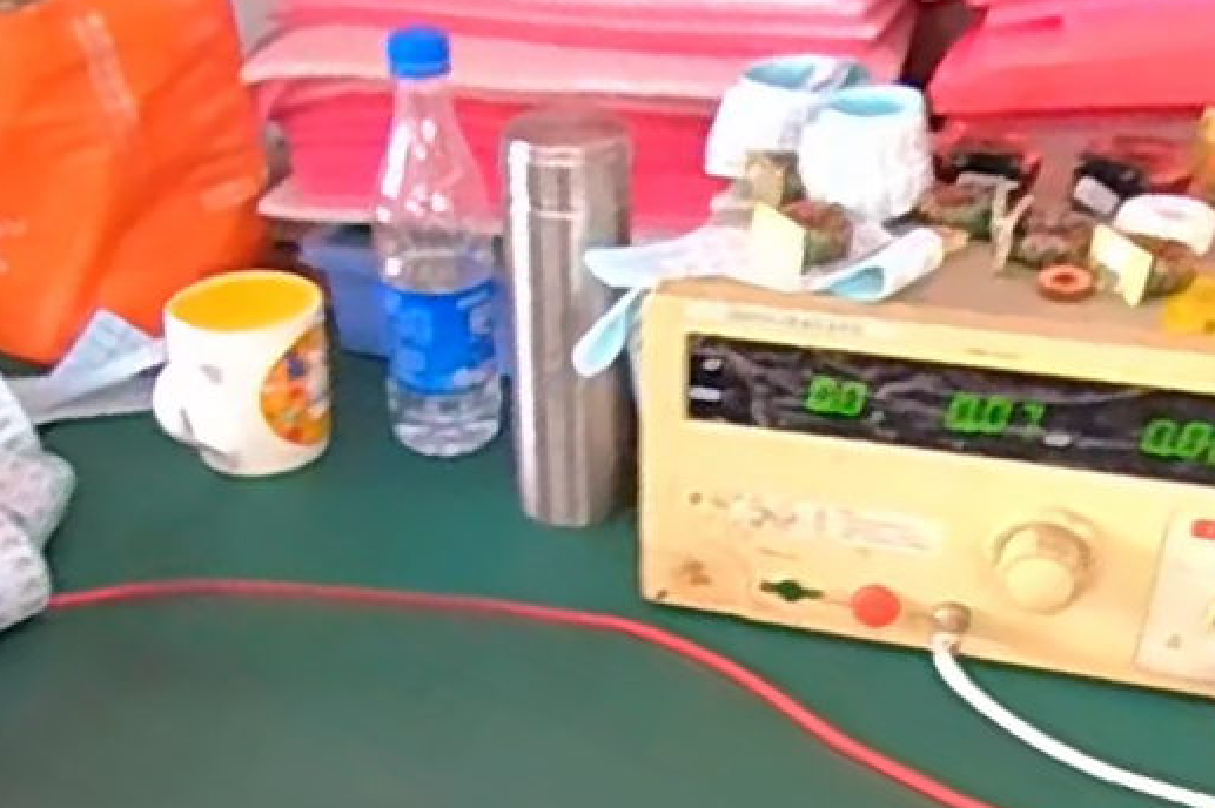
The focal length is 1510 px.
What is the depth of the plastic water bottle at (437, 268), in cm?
84.0
